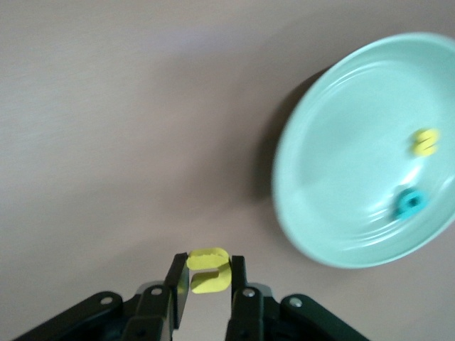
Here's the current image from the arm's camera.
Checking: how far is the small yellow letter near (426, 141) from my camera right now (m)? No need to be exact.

0.24 metres

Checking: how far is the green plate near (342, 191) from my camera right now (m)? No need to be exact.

0.25 metres

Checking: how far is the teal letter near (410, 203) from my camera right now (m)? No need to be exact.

0.27 metres

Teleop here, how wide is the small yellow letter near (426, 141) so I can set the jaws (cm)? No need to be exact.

2 centimetres

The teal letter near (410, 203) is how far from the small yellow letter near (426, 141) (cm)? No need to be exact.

6 centimetres

